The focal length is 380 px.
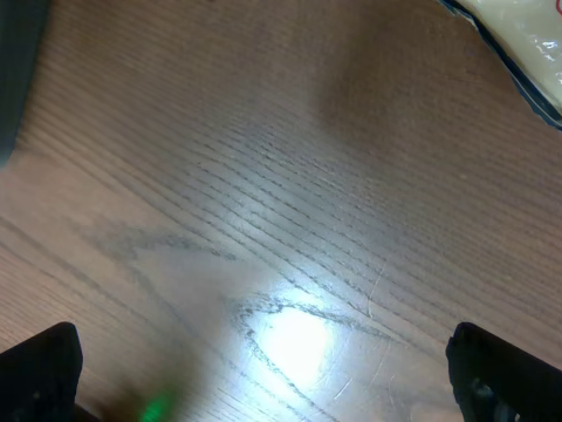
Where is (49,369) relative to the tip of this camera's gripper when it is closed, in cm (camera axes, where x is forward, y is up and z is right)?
(-1.4, -0.1, -4.5)

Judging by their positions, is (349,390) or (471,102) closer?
(471,102)

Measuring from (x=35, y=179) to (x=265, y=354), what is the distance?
0.625 feet

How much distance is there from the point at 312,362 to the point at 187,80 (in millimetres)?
183

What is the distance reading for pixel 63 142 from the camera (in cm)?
23.1

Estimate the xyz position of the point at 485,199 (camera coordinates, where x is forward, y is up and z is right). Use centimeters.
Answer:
(19.2, 0.6, 10.0)

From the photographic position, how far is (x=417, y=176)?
19.5 cm

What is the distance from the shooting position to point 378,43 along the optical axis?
18.2cm

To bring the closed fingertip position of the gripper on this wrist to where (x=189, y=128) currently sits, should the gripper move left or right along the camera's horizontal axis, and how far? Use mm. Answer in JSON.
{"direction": "left", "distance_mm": 46}

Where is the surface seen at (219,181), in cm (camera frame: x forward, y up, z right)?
(21.8, 1.7, -3.6)

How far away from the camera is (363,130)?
195 mm

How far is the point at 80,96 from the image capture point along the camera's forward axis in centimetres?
22.0

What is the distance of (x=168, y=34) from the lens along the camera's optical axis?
0.200 m

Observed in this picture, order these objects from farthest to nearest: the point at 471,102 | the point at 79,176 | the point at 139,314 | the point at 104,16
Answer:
the point at 139,314 > the point at 79,176 > the point at 104,16 > the point at 471,102

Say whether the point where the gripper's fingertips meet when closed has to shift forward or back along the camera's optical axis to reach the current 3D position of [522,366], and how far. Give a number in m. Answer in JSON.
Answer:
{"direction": "back", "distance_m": 0.022}

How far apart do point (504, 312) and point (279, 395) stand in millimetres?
144

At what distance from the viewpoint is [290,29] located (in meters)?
0.188

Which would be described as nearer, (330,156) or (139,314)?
(330,156)

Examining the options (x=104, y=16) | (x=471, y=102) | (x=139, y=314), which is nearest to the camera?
(x=471, y=102)

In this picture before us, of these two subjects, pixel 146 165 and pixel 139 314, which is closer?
pixel 146 165

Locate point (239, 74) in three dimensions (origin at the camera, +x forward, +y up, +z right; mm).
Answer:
(199, 72, -22)

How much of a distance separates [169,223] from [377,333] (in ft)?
0.461

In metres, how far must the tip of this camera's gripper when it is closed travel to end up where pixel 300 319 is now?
0.142

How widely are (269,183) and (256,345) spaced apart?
0.106 m

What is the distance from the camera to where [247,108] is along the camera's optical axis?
0.203 m

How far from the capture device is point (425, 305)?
0.213 m

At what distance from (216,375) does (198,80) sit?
19.1cm
